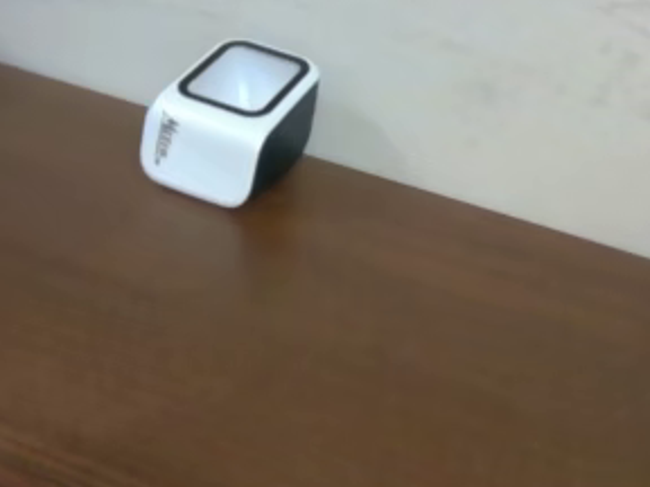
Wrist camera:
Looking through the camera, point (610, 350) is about 0.457 metres away.
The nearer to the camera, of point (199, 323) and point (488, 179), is point (199, 323).
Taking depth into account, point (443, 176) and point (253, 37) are 0.198 metres apart.
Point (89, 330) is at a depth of 0.404 metres.
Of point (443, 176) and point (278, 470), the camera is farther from point (443, 176).
